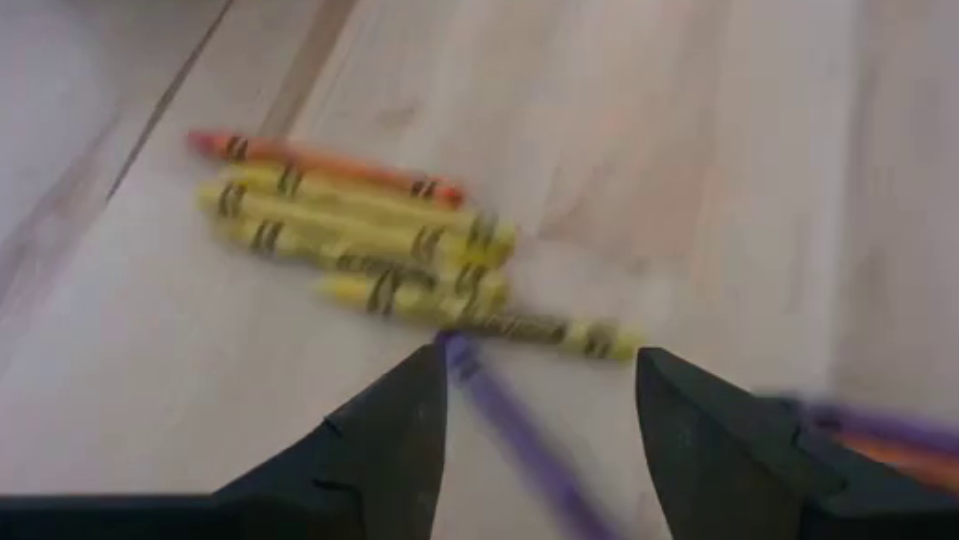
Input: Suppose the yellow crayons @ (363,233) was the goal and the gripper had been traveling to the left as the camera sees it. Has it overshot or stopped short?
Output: stopped short
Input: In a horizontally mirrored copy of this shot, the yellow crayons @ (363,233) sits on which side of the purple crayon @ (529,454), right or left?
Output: right
